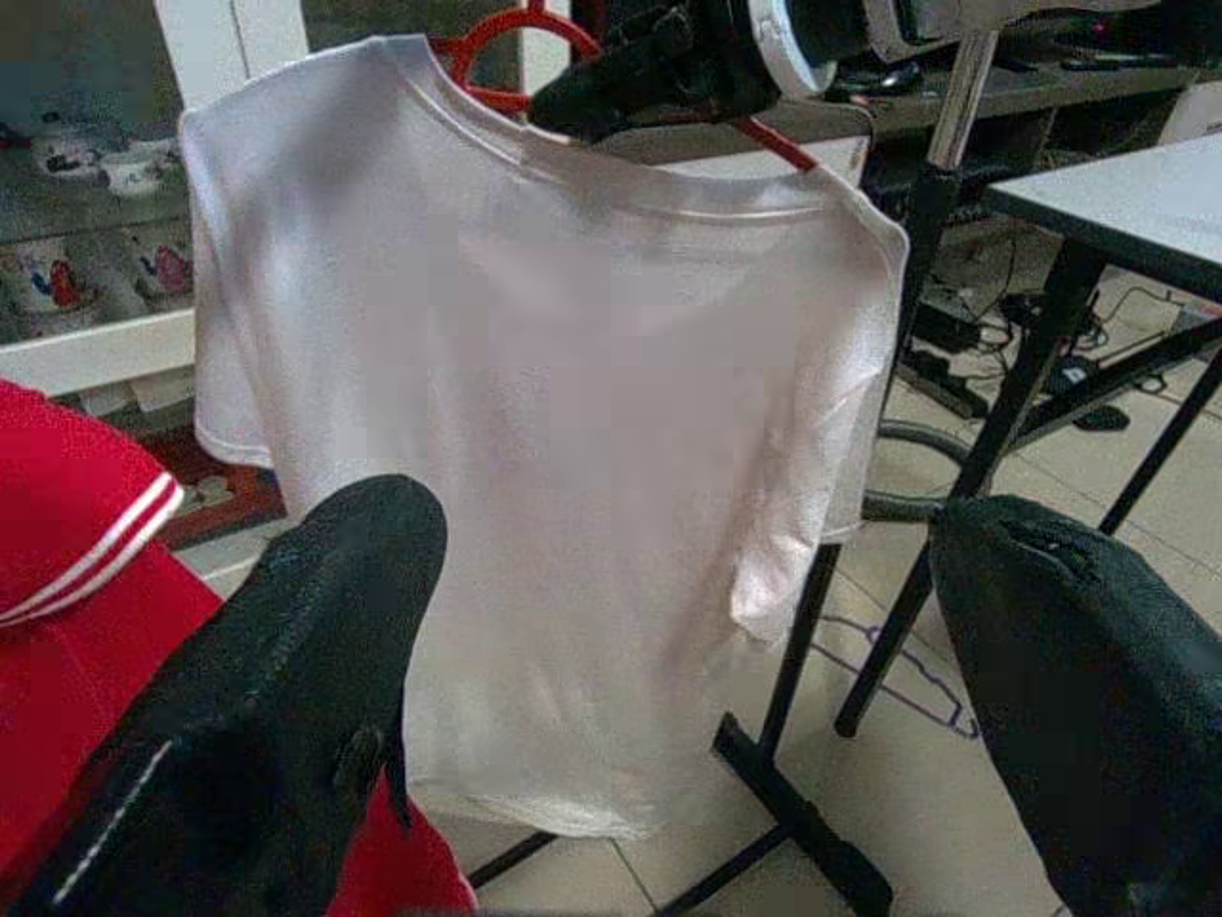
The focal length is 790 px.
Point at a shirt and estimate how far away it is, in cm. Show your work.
Position in the image: (554, 383)
Edges: (197, 346), (816, 548)
Span in pixels = sqrt((816 - 197)^2 + (548 - 346)^2) = 651 px
Real span ≈ 36.2 cm
Depth = focal length * real span / span in pixels = 790 * 36.2 / 651 = 43.9 cm
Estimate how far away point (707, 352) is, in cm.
41.4
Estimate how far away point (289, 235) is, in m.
0.391
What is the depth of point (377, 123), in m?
0.358
